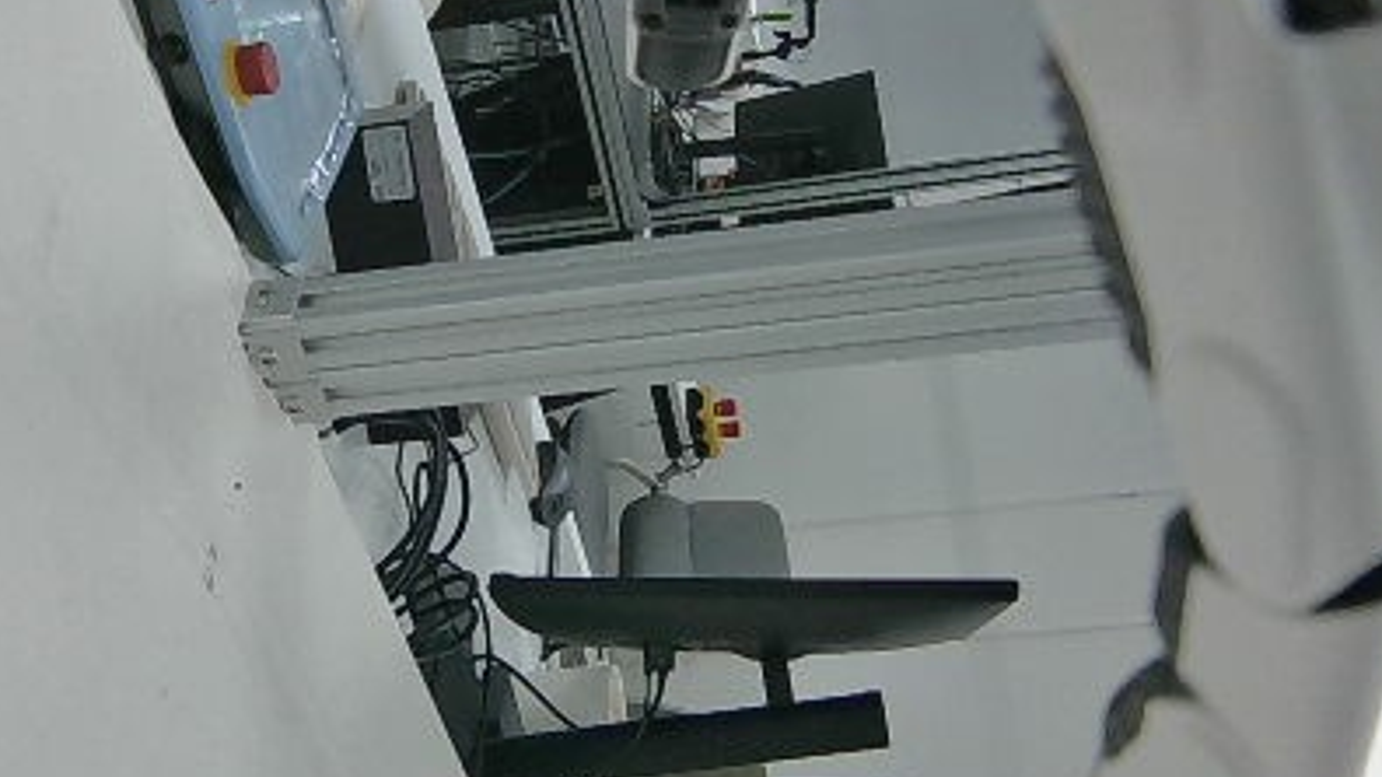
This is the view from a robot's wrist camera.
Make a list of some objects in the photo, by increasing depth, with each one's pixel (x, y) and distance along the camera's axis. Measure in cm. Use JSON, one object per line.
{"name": "red emergency stop button", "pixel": [253, 71], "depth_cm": 86.2}
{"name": "black monitor", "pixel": [753, 617], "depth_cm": 103.8}

